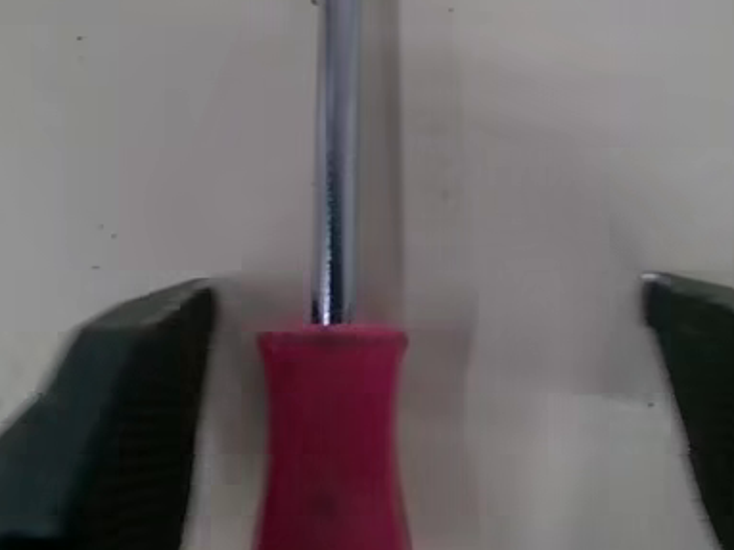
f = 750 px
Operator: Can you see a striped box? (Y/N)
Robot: N.
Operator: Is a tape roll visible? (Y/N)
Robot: N.
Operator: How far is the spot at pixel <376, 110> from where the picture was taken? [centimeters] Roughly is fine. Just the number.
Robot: 10
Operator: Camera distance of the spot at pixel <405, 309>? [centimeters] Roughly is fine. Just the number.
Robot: 10
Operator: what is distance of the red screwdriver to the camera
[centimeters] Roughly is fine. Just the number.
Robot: 9
